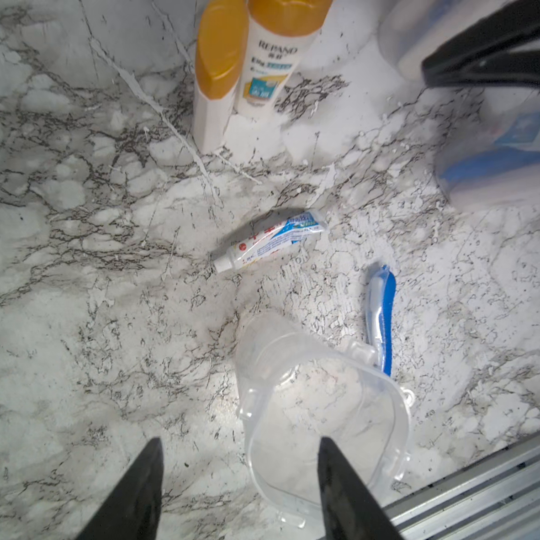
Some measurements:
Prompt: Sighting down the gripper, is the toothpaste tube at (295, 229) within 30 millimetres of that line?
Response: no

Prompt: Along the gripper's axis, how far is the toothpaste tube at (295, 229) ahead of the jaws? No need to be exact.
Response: About 18 centimetres along the axis.

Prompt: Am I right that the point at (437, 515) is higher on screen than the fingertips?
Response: No.

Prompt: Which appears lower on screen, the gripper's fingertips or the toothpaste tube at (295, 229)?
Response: In the image, the gripper's fingertips appear lower than the toothpaste tube at (295, 229).

